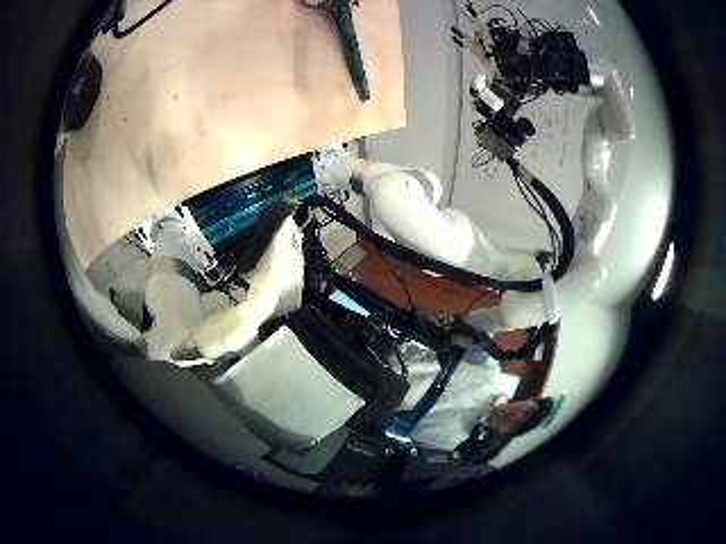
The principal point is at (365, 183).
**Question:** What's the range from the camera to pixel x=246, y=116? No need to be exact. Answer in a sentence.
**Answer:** I'd say 271 mm.

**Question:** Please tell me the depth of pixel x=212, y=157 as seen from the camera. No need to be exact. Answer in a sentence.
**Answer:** I'd say 239 mm.

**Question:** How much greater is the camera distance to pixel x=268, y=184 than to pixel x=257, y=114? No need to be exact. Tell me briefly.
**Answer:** Something like 103 mm.

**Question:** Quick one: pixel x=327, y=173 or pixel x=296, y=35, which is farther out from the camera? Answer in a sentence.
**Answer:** It's pixel x=327, y=173.

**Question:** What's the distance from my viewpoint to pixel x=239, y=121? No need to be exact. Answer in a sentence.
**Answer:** It's 263 mm away.

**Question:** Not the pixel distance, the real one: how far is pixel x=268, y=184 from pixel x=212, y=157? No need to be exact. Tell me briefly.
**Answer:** Approximately 162 mm.

